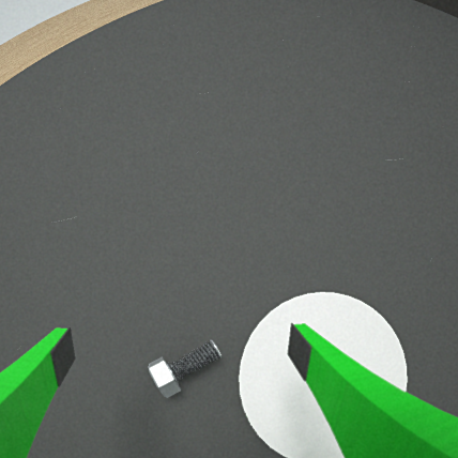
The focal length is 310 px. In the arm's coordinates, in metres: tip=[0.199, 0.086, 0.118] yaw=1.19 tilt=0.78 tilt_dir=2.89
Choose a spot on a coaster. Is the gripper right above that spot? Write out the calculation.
Coaster: pixel (283, 388)
Spot straight below the gripper: (196, 375)
Offset right in the image ≈ 0.046 m
Offset up in the image ≈ -0.012 m
Image right, in the arm's axes = (cos(yaw), sin(yaw)) = (cos(1.19), sin(1.19)) = (0.372, 0.928)
Image up, in the arm's axes = (-sin(yaw), cos(yaw)) = (-0.928, 0.372)
Move = offset right × image right + offset up × image up = 0.046 × (0.372, 0.928) + (-0.012) × (-0.928, 0.372) = (0.028, 0.038) m
Target = tip + move = (0.199, 0.086) + (0.028, 0.038) = (0.227, 0.124) m
Distance to move = √(0.028² + 0.038²) = 0.047 m
Lined up (within 0.02 m)? 0.047 ≥ 0.02, so no
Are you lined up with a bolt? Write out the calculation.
Bolt: pixel (172, 371)
Spot straight below the gripper: (196, 375)
Offset right in the image ≈ -0.011 m
Offset up in the image ≈ 0.001 m
Image right, in the arm's axes = (cos(yaw), sin(yaw)) = (cos(1.19), sin(1.19)) = (0.372, 0.928)
Image up, in the arm's axes = (-sin(yaw), cos(yaw)) = (-0.928, 0.372)
Move = offset right × image right + offset up × image up = -0.011 × (0.372, 0.928) + 0.001 × (-0.928, 0.372) = (-0.005, -0.010) m
Target = tip + move = (0.199, 0.086) + (-0.005, -0.010) = (0.194, 0.076) m
Distance to move = √((-0.005)² + (-0.010)²) = 0.011 m
Lined up (within 0.02 m)? 0.011 < 0.02, so yes
